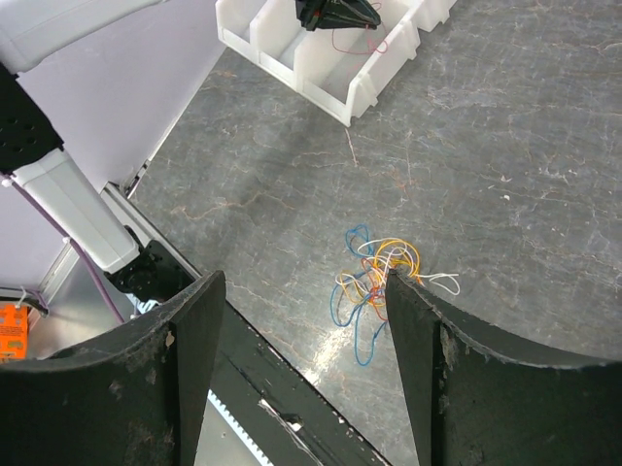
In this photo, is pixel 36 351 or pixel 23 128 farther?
pixel 36 351

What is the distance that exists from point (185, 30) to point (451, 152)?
0.587 metres

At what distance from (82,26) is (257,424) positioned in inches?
20.38

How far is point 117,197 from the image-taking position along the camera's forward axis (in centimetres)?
79.2

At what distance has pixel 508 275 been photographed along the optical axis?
1.482ft

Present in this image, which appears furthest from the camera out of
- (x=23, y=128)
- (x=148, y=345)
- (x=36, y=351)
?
(x=36, y=351)

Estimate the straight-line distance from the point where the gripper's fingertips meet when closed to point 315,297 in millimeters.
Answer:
407

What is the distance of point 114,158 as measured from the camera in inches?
31.49

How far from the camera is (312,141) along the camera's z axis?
61.7 cm

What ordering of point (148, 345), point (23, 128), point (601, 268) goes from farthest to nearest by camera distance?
point (601, 268) > point (23, 128) > point (148, 345)

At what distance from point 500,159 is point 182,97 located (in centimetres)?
65.7

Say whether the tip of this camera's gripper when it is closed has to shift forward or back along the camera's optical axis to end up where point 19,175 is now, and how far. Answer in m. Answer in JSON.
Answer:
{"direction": "forward", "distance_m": 0.221}

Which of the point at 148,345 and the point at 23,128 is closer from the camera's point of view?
the point at 148,345

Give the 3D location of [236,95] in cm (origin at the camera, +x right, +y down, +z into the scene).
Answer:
(-13.7, -26.1, 71.6)

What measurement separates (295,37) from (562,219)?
523 mm

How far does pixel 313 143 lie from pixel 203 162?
8.87 inches

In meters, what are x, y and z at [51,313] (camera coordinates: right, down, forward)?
(-0.543, 0.167, 0.790)

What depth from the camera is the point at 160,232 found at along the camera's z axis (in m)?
0.713

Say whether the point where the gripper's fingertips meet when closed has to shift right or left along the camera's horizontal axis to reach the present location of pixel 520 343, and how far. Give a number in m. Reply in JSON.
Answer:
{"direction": "right", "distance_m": 0.046}

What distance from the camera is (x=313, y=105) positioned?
0.634 metres

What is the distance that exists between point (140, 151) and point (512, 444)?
35.37 inches

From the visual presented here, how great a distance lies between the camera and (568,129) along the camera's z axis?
463mm

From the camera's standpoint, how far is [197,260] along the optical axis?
0.659 m

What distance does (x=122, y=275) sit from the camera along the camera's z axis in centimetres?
52.7

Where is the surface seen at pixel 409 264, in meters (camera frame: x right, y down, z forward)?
(0.133, 0.041, 0.504)

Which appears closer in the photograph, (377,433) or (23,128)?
(23,128)

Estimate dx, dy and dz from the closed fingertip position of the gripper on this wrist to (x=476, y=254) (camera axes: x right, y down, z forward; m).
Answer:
(0.211, 0.008, 0.323)
